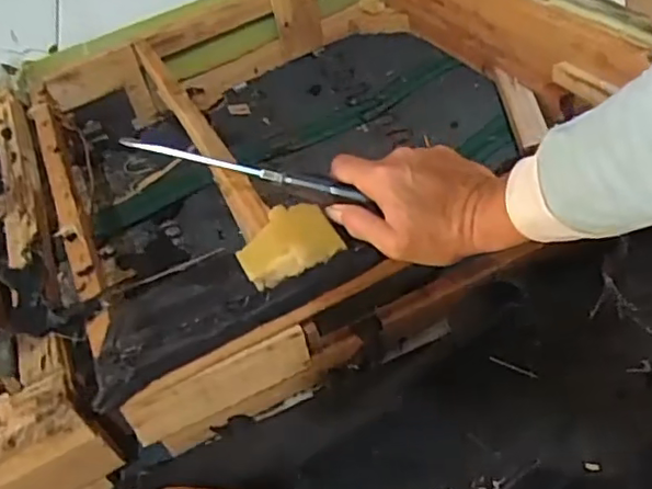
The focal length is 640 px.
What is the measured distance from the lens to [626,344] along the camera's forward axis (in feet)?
1.726

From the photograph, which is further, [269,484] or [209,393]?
[209,393]

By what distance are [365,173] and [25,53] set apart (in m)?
0.772

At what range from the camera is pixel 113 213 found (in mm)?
839

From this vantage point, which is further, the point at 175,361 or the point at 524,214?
the point at 175,361

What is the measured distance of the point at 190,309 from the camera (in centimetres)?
48.1

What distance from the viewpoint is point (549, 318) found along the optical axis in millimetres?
553

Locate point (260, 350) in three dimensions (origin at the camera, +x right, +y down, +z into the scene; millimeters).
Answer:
(-52, 83, 498)

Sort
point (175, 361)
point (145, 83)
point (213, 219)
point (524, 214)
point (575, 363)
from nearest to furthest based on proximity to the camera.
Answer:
point (524, 214), point (175, 361), point (575, 363), point (213, 219), point (145, 83)

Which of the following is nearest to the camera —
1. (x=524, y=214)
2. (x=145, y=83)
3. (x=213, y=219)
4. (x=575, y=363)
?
(x=524, y=214)

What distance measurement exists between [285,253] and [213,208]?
1.059ft

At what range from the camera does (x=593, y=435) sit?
47.8cm

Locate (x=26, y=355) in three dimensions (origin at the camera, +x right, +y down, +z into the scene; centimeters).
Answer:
(-22.9, 8.5, 47.8)

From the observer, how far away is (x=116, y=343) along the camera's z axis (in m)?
0.461

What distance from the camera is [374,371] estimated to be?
0.556 m

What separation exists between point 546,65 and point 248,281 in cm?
47.7

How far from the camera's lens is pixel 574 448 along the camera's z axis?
1.546 ft

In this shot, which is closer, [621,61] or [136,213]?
[621,61]

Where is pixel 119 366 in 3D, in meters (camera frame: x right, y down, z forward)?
(-0.148, 0.088, 0.450)

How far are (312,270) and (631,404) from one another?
257 mm

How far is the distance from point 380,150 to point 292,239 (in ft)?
1.315

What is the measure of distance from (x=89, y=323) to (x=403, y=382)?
258mm

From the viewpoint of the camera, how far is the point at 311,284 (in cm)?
49.0
